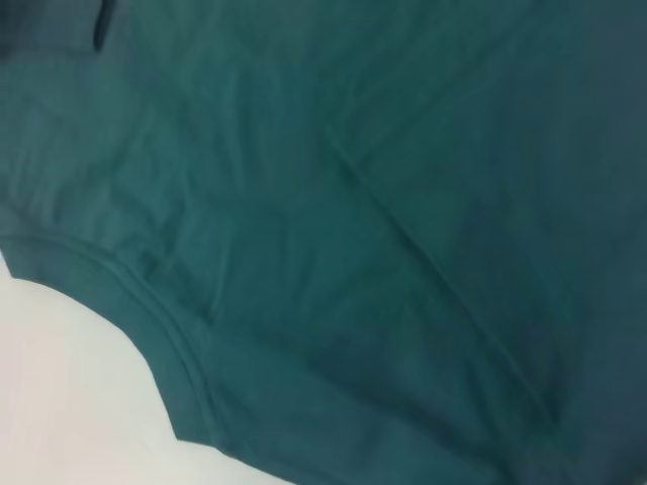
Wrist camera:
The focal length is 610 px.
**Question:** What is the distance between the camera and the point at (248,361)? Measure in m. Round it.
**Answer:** 0.25 meters

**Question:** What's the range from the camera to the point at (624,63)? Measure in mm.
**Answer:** 197 millimeters

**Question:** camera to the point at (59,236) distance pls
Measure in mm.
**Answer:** 319 millimeters

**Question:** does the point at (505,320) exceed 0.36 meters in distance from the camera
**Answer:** no

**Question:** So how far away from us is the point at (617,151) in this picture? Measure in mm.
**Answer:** 194 millimeters

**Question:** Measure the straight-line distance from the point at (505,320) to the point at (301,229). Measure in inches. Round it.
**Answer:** 3 inches

